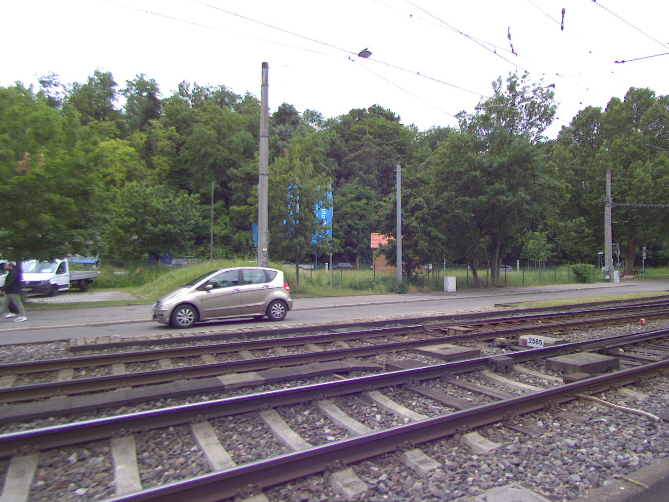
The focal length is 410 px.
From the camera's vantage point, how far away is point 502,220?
26695mm

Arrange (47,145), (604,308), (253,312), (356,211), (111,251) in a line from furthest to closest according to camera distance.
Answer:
(356,211) > (111,251) > (47,145) > (604,308) > (253,312)

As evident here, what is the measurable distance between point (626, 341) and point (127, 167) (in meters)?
75.7

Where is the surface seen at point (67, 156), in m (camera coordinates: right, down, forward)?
(-9.94, -3.38, 15.84)

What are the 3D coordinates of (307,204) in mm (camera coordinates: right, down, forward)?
(-1418, -2344, 21829)

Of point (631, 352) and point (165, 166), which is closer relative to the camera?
point (631, 352)

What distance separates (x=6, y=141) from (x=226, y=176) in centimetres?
5459

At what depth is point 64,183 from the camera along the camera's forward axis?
17188 mm

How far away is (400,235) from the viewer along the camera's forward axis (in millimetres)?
26396

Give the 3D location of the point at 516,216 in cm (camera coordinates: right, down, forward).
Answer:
(1137, -210, 2523)

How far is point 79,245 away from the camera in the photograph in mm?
16119

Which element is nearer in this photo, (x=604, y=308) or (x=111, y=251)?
(x=604, y=308)

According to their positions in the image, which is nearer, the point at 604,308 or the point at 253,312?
the point at 253,312

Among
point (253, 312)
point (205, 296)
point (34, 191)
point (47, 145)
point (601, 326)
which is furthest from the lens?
point (47, 145)

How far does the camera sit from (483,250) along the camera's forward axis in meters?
29.2

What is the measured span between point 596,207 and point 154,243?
49.4 metres

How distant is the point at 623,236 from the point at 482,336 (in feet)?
188

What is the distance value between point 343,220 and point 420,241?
37405mm

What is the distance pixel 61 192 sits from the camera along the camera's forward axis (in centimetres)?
1530

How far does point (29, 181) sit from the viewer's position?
570 inches

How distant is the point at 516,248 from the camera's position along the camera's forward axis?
7072 cm

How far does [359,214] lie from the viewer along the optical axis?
64335 millimetres

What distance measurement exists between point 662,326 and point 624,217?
46577 millimetres
